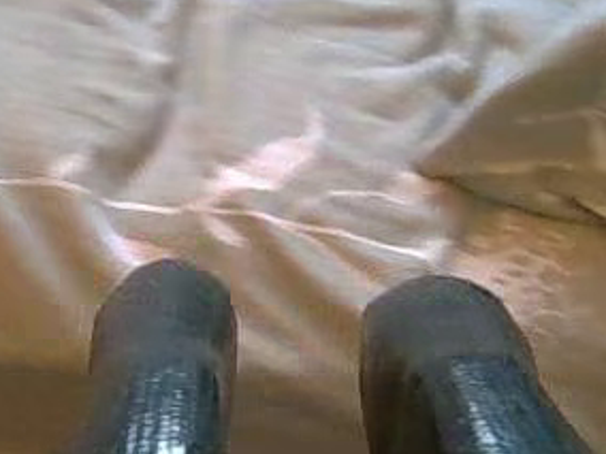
The depth at the surface at [385, 224] is 35.5 cm.
Looking at the surface at [378, 322] and the surface at [240, 244], the one further back is the surface at [240, 244].
As far as I can tell, the surface at [442, 237] is 35.9 cm from the camera.
The Euclidean distance from the surface at [33, 45] to the surface at [378, 322] measures 28.1 cm.
The distance between the lens and the surface at [1, 350] is 32.2 cm.
From the viewpoint of this photo, the surface at [33, 45] is 34.9 cm away.
The photo places the surface at [30, 171] at a depth of 32.3 cm.
